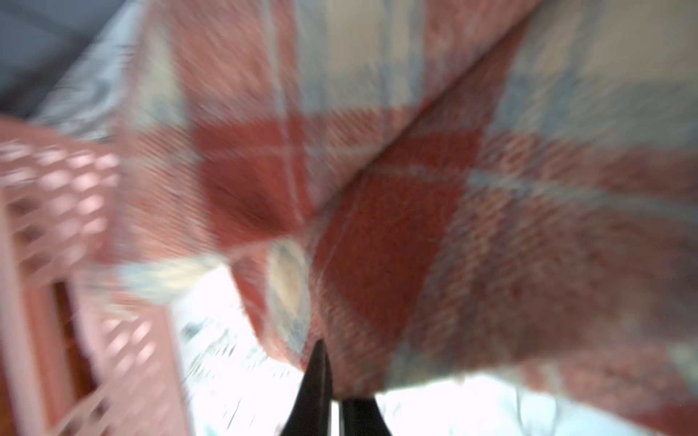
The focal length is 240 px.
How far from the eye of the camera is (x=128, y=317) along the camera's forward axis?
163 millimetres

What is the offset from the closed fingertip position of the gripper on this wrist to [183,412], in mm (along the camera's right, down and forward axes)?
(-134, 106, 112)

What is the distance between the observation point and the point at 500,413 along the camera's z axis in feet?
0.449

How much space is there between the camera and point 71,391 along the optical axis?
14.1cm

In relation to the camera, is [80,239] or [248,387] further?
[248,387]

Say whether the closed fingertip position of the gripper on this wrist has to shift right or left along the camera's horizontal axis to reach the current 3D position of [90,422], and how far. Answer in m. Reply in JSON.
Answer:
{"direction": "left", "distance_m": 0.149}

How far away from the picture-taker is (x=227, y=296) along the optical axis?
0.636 feet

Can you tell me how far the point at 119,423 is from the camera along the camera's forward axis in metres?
0.160

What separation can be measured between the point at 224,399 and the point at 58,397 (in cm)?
10.0

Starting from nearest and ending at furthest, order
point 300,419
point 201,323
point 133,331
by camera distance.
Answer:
point 300,419, point 133,331, point 201,323

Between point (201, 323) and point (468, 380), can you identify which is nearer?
point (468, 380)

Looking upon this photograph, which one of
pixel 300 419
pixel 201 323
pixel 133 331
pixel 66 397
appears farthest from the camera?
pixel 201 323

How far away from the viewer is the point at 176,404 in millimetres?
201

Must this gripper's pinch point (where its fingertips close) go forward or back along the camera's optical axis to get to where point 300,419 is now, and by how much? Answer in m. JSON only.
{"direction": "back", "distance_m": 0.037}

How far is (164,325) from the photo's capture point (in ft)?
0.657

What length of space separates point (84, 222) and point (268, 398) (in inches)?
6.57

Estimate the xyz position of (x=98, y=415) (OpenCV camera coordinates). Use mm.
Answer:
(-148, 114, 149)

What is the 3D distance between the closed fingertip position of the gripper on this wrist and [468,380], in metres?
0.094

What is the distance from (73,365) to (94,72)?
0.223 m

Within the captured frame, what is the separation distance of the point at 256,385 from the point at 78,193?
6.75 inches

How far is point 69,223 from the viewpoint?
14.8cm

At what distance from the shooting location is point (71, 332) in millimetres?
144

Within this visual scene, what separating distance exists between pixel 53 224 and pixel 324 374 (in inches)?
7.14

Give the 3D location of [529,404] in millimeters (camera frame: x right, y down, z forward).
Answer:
(102, 95, 132)

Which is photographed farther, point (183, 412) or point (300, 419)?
point (183, 412)

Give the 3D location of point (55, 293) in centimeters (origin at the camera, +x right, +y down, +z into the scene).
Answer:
(-16.5, 4.2, 14.1)

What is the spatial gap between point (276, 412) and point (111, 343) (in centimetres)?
12.1
